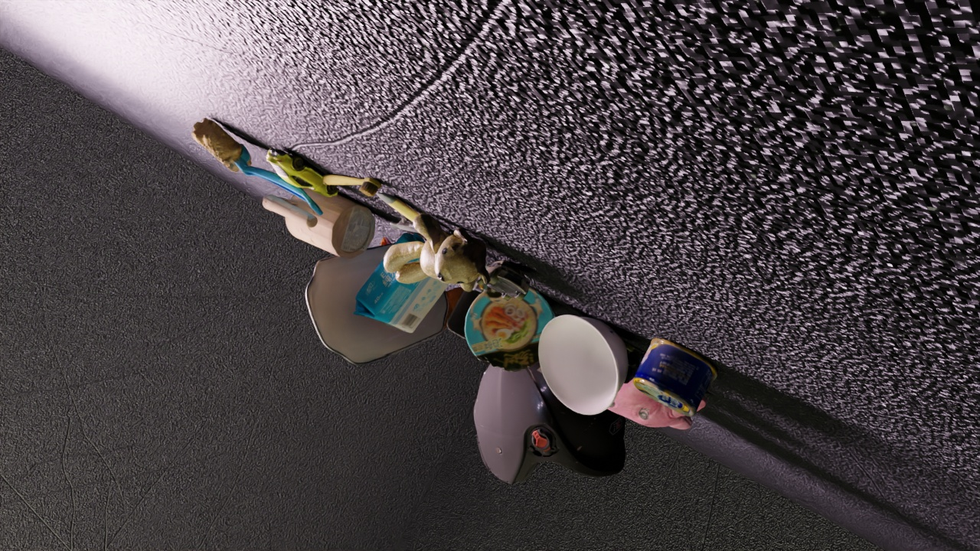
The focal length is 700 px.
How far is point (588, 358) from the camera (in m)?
0.784
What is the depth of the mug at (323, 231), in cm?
98.4
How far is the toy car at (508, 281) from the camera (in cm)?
75.7
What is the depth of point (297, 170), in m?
0.876
